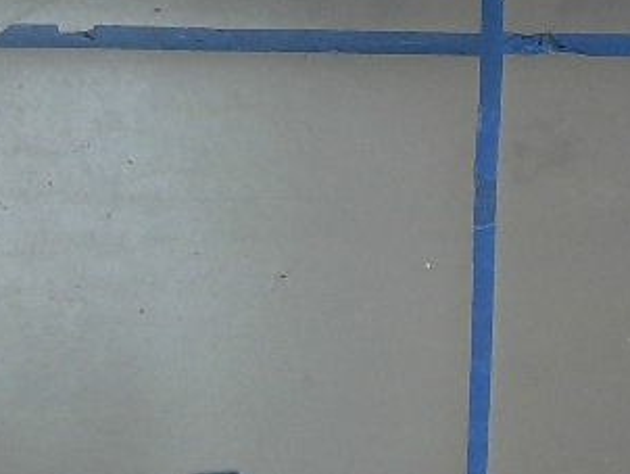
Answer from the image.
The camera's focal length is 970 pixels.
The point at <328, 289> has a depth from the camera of 466 mm.
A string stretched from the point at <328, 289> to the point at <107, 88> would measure 136 mm.
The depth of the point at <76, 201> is 466 mm.
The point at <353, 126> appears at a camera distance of 441 mm.
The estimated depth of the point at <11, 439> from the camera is 506 mm.
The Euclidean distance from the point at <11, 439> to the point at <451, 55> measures 282 mm.
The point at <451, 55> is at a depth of 426 mm.
